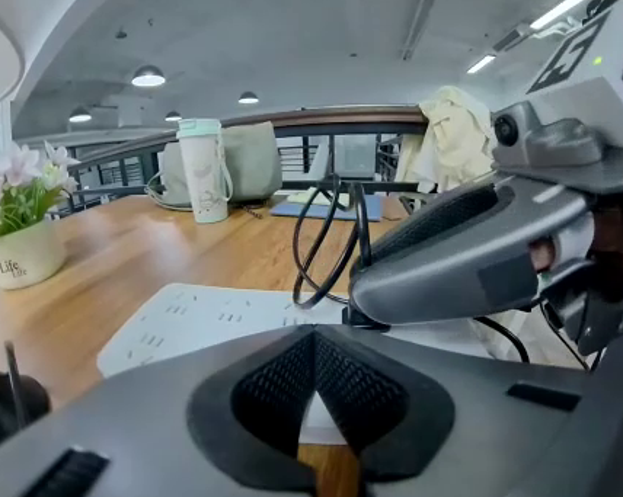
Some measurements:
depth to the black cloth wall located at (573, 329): Not in view.
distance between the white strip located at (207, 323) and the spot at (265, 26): 474 cm.
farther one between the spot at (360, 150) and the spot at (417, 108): The spot at (360, 150).
